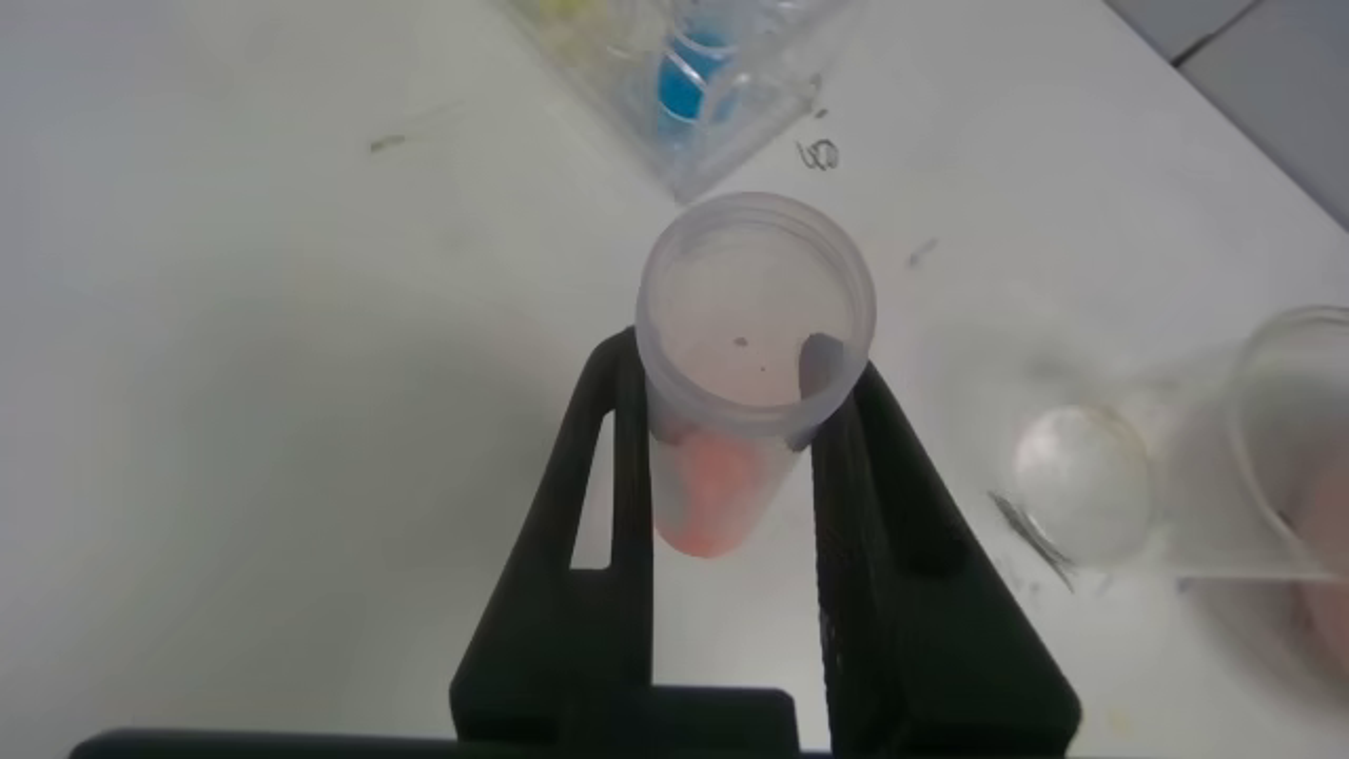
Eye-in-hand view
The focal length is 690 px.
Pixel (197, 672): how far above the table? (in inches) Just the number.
0.0
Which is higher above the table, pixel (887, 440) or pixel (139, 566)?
pixel (887, 440)
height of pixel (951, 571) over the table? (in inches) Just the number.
7.3
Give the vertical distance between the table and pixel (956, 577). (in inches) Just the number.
7.3
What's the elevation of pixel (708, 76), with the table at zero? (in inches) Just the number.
2.2
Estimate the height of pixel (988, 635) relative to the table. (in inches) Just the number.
7.5
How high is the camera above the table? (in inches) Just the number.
10.3
